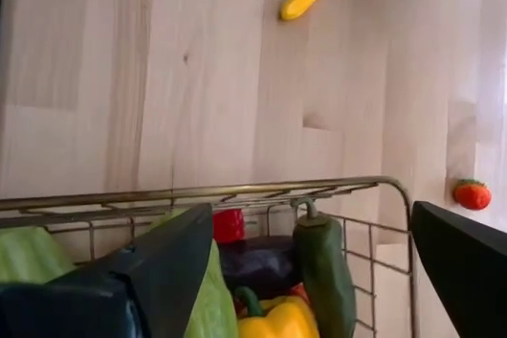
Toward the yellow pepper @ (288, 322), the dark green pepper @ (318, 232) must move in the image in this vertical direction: down.
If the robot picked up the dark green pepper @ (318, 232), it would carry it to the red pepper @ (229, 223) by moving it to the left in the frame.
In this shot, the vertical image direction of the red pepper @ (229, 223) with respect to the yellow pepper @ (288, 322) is up.
